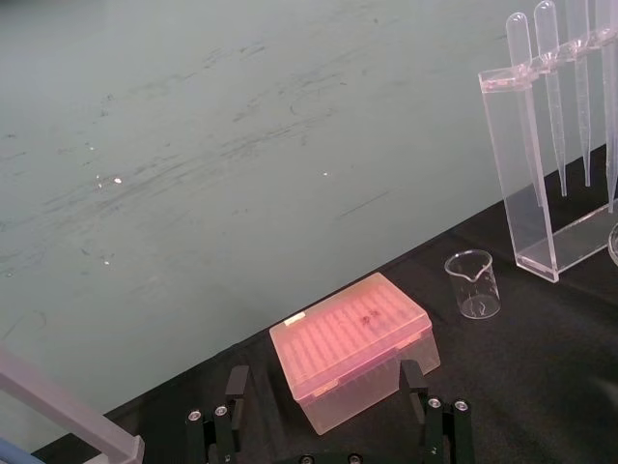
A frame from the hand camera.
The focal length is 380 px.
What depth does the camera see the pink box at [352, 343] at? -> 30.5 cm.
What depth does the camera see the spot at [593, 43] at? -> 30.3 cm.
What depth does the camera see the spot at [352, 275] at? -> 75.9 cm.
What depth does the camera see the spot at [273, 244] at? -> 69.3 cm.
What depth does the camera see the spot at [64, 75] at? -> 52.4 cm.
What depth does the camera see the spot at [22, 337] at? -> 61.8 cm.
